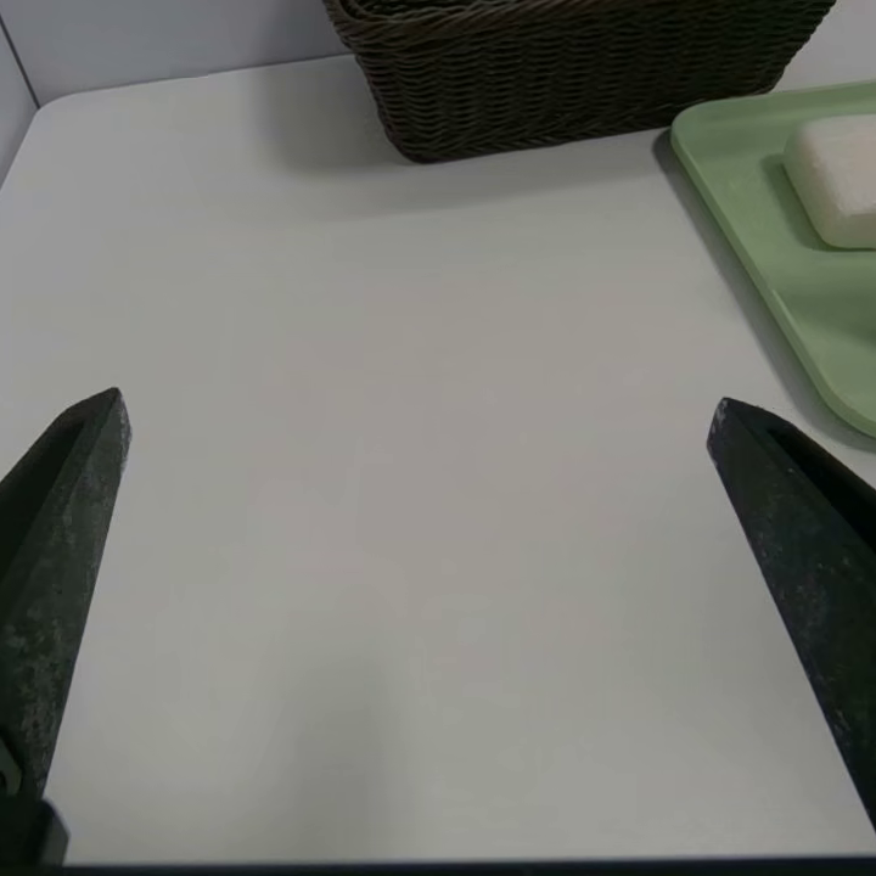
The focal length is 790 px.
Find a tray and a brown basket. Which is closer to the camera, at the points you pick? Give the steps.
Tray: at (836, 293), depth ~ 36.2 cm
Brown basket: at (501, 74), depth ~ 42.6 cm
Compare the depths: 36.2 < 42.6
Closer to the camera: tray
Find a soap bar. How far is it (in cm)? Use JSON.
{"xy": [875, 180], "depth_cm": 37.2}
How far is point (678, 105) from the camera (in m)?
0.464
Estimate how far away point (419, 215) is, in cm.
44.8
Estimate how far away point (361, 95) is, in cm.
55.1
